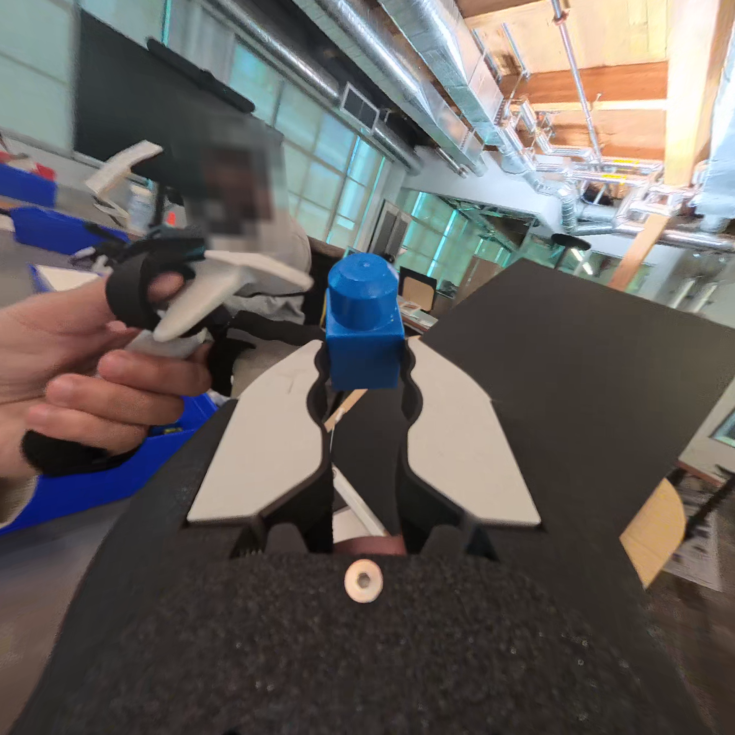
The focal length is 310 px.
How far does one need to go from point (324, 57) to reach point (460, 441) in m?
6.04

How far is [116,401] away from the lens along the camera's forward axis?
154 millimetres

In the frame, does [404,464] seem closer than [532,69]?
Yes

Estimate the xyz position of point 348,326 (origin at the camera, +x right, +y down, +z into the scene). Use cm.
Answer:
(-0.8, -1.6, 12.0)

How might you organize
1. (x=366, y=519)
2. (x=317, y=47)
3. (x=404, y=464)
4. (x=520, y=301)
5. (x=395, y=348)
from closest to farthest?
(x=404, y=464) < (x=395, y=348) < (x=366, y=519) < (x=520, y=301) < (x=317, y=47)

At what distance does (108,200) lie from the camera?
182.4cm

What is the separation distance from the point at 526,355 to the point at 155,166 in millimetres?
3852

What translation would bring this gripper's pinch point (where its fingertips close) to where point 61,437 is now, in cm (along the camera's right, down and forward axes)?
(-14.3, 4.3, 0.2)

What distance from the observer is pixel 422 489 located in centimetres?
6.8

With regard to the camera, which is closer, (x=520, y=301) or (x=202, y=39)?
(x=520, y=301)

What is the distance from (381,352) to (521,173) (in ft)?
18.27

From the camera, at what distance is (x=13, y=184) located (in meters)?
1.32

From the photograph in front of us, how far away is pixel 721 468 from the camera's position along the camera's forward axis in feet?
5.18

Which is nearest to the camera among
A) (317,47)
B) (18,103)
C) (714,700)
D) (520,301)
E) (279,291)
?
(279,291)

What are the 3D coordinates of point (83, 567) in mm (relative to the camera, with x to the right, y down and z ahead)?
(-295, 208, 320)

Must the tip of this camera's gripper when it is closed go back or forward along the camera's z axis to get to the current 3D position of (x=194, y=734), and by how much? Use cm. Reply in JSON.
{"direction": "back", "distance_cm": 10.7}

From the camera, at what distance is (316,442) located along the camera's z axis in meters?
0.08

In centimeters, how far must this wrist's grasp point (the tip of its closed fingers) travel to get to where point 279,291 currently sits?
5.1

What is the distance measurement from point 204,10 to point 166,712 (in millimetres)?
5548

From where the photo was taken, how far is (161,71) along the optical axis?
2662 millimetres

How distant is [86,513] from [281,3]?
18.497 feet

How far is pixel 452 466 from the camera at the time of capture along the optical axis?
73 mm

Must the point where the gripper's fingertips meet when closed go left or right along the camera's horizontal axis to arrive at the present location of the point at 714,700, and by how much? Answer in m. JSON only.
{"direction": "right", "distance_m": 1.346}

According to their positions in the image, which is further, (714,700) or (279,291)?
(714,700)

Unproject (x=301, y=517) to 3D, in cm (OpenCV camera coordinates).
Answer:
(-1.5, 3.4, 7.0)

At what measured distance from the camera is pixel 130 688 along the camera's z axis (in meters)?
0.04

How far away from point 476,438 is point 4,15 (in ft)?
18.27
